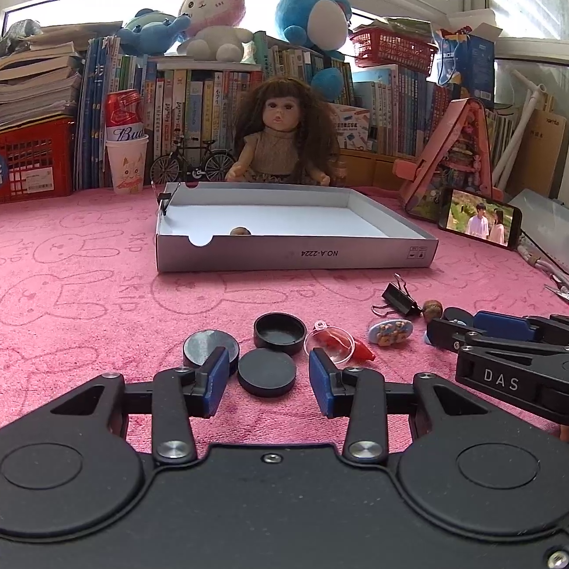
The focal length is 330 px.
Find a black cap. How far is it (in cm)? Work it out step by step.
Location: (265, 372)
Endpoints: (237, 369), (295, 377)
Apparent size = √((295 − 237)² + (377 − 369)²) = 59 px
Actual size ≈ 3.2 cm
Distance = focal length × actual size ÷ apparent size = 330 × 3.2 ÷ 59 = 17.9 cm
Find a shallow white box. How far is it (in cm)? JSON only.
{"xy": [299, 226], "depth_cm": 43.2}
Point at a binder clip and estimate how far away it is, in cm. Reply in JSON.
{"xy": [399, 301], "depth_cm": 26.6}
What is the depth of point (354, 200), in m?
0.52
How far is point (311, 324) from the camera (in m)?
0.23
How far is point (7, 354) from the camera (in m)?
0.16
